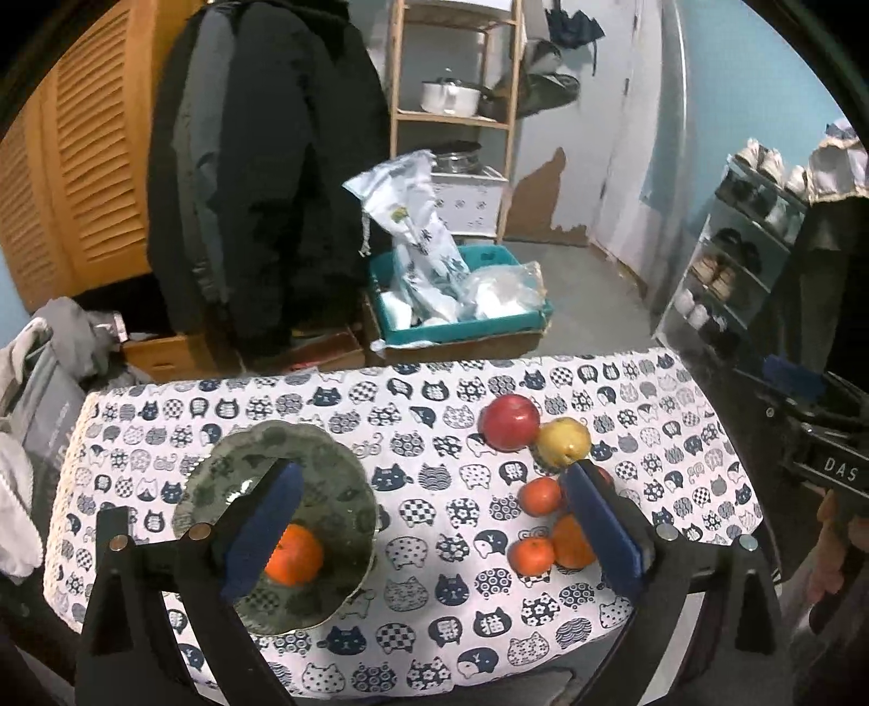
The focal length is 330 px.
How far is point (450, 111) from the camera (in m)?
0.64
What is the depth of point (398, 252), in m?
0.59
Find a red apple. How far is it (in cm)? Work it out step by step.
Location: (508, 425)
Edge pixels: (485, 439), (535, 407)
Apparent size = √((535 − 485)² + (439 − 407)²) = 59 px
Real size ≈ 7.4 cm
Depth = focal length × real size / apparent size = 330 × 7.4 / 59 = 41.4 cm
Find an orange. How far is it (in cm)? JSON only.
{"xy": [297, 557], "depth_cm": 25.8}
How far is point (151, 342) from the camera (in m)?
0.68
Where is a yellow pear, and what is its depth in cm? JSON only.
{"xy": [562, 442], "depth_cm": 36.8}
